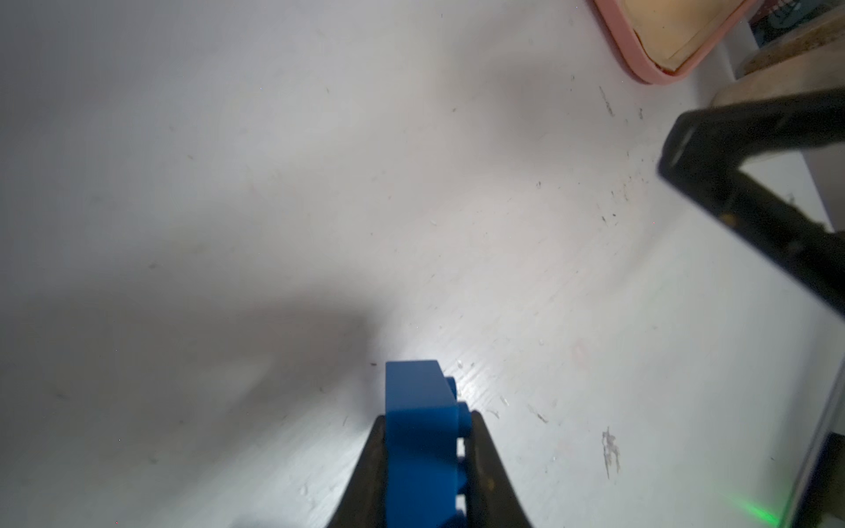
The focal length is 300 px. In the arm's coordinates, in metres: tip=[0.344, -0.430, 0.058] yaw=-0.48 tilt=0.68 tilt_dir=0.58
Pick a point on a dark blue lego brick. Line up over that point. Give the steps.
Dark blue lego brick: at (418, 438)
Where the gripper would land: (420, 426)
Offset right in the image ~ -0.006 m
Offset up in the image ~ 0.003 m
Image right, in the arm's axes = (cos(yaw), sin(yaw)) = (cos(-0.48), sin(-0.48)) = (0.887, -0.462)
Image up, in the arm's axes = (-sin(yaw), cos(yaw)) = (0.462, 0.887)
Move = offset right * image right + offset up * image up = -0.006 * (0.887, -0.462) + 0.003 * (0.462, 0.887) = (-0.004, 0.005) m
Goal = tip + move = (0.344, -0.430) + (-0.004, 0.005) = (0.340, -0.425) m
Distance to move = sqrt((-0.004)**2 + 0.005**2) = 0.006 m
Lined up before moving (within 0.02 m)? 0.006 < 0.02, so yes
